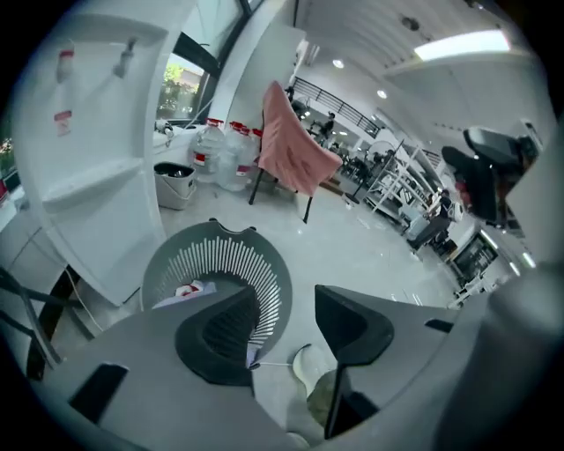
Is the gap between the camera and the surface at <370, 168> smaller than 2100 mm? Yes or no?
no
Where along the depth axis is the surface at <271, 122>, counting from the camera? [mm] Tell me briefly.
The depth is 763 mm.
I need to know if the surface at <204, 117> is closer than 2400 mm to the camera. Yes or no?
yes
Give me the range from the camera to the basket seen at <225, 256>. [mm] Tell me briefly.
About 426 mm.
